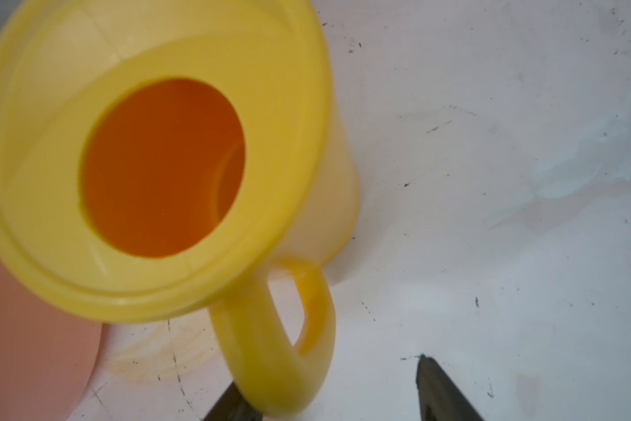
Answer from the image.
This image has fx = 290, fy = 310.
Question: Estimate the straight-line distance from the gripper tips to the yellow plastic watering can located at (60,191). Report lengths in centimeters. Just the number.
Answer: 9.0

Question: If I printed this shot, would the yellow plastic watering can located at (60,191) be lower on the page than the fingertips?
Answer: no

